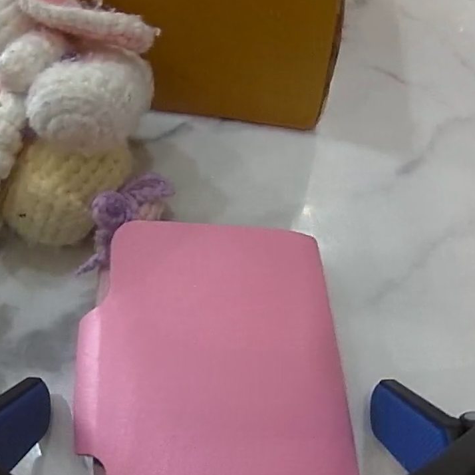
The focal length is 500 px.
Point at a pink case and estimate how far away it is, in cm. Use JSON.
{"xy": [211, 387], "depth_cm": 11.9}
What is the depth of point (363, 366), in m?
0.159
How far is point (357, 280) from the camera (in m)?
0.176
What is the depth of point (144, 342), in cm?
12.4
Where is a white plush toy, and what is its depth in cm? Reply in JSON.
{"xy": [7, 30], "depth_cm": 13.4}
